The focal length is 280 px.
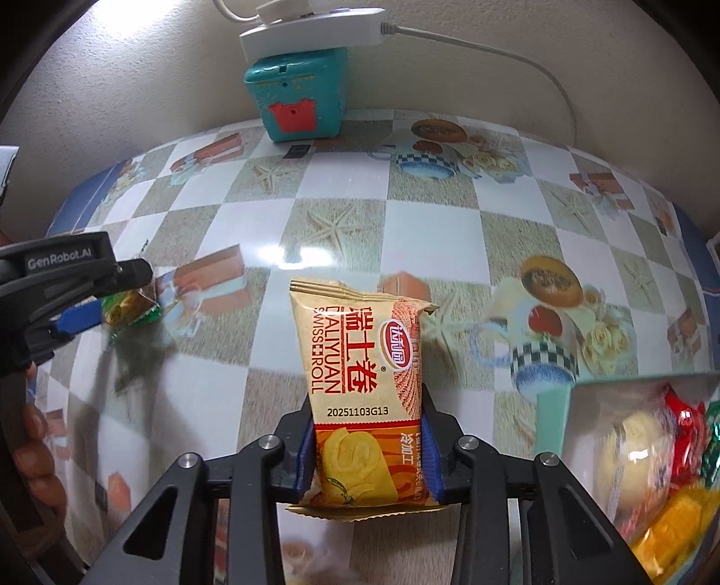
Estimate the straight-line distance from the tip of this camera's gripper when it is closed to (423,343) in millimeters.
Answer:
39

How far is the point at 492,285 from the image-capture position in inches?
6.00

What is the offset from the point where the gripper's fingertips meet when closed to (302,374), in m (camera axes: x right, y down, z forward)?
(-0.033, -0.007, 0.009)

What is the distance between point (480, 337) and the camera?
5.56 inches

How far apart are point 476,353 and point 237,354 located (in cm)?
13.1

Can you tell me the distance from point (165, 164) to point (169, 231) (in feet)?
0.46

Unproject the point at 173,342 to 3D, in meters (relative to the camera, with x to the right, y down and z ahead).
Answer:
(-0.123, 0.016, 0.146)

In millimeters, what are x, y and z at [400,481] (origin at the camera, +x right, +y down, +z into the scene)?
(12, 57, 84)

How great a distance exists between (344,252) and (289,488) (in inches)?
5.20

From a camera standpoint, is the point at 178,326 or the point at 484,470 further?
the point at 178,326

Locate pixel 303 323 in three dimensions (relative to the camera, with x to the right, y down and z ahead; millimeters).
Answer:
(-23, 2, 103)

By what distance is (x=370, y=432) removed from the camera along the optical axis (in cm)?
8.8

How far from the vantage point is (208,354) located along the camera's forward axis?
0.14m

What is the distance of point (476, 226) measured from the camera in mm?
169

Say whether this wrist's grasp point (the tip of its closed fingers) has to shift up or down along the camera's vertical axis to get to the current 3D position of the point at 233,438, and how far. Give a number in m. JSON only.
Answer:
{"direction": "down", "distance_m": 0.028}

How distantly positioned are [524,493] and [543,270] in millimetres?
146

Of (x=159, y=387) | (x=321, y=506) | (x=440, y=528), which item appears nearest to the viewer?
(x=321, y=506)

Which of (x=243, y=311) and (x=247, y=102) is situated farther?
(x=247, y=102)

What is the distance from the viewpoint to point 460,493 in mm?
62

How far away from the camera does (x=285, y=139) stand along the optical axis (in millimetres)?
214

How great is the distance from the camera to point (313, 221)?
17.5 centimetres

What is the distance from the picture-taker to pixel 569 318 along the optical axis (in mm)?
142

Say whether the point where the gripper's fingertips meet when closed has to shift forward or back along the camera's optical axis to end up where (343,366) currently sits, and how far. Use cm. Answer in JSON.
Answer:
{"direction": "back", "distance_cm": 3.5}

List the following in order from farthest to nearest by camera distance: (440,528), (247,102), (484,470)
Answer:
(247,102) > (440,528) > (484,470)

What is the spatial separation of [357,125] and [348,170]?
7.8 cm

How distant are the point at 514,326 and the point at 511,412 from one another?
49 millimetres

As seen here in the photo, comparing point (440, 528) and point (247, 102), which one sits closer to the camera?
point (440, 528)
